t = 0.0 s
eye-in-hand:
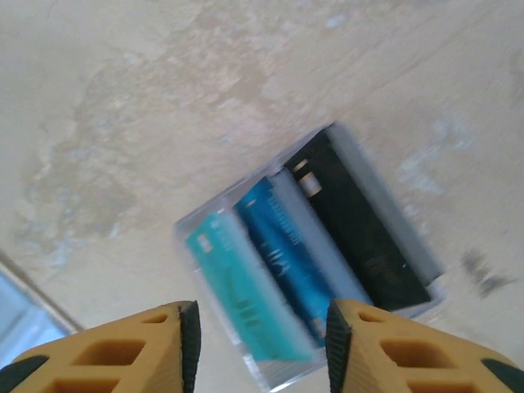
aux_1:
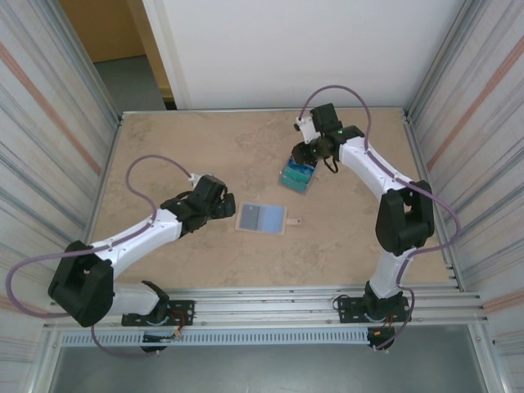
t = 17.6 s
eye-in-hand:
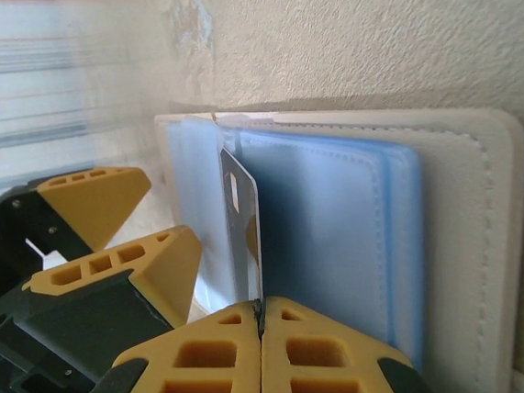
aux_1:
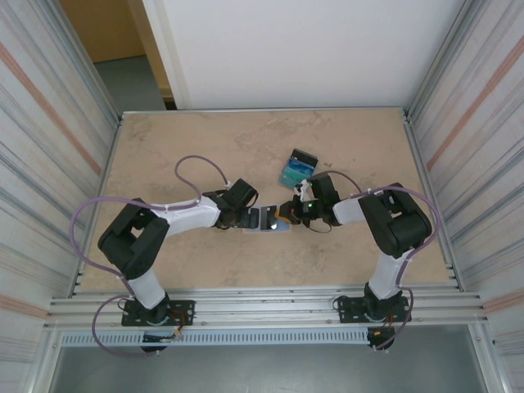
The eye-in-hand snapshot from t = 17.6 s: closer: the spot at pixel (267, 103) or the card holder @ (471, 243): the card holder @ (471, 243)
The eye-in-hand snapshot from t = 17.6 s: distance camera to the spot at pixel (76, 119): 0.635 metres
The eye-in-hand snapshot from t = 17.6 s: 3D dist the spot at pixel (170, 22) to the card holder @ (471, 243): 0.143 metres
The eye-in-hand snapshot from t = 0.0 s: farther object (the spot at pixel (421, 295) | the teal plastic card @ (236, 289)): the teal plastic card @ (236, 289)
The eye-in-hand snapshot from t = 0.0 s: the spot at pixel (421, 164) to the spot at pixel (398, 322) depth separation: 0.164 metres
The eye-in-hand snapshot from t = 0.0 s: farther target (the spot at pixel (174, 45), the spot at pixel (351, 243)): the spot at pixel (174, 45)
